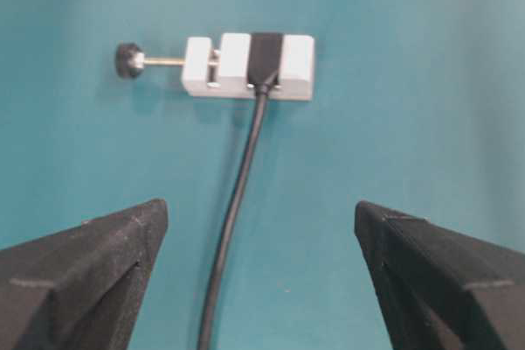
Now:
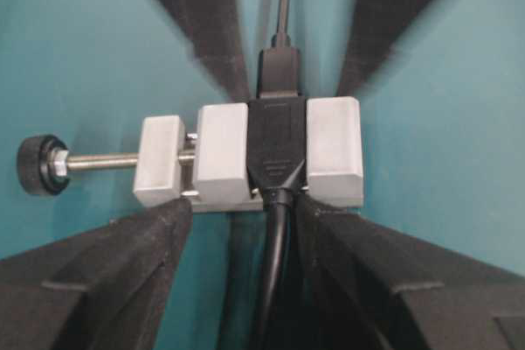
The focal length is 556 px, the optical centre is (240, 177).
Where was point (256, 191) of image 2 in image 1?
[250, 84]
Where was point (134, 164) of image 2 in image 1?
[182, 65]
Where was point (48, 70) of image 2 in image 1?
[124, 4]
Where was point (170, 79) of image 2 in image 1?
[202, 16]
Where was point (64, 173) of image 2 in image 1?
[141, 66]
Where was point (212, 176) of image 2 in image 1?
[227, 74]
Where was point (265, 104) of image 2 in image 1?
[259, 36]
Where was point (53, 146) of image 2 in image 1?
[136, 50]
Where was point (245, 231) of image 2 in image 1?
[242, 108]
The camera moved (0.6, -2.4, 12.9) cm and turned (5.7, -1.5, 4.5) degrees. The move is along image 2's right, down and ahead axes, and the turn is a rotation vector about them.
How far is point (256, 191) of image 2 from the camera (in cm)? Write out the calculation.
Same point in image 1: (250, 84)
Lens distortion: small
With the camera's turn undone = (250, 84) rotated by (-5.7, 1.5, -4.5) degrees = (259, 139)
Disparity in y = 139 - 191 = -52 px
Pixels from centre = 139 - 177 = -38 px
Depth = (focal length * move down - pixels from centre * move ahead) / disparity = (556 * (-2.4) - (-38) * 12.9) / (-52) = (-1334.4 - (-490.2)) / (-52) = -844.2 / (-52) = 16.2 cm
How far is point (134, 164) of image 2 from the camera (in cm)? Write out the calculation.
Same point in image 1: (182, 65)
Lens distortion: small
With the camera's turn undone = (182, 65) rotated by (-5.7, 1.5, -4.5) degrees = (191, 126)
Disparity in x = 191 - 134 = 57 px
Pixels from centre = 191 - 240 = -49 px
Depth = (focal length * move right - pixels from centre * move ahead) / disparity = (556 * 0.6 - (-49) * 12.9) / 57 = (333.6 - (-632.1)) / 57 = 965.7 / 57 = 16.9 cm
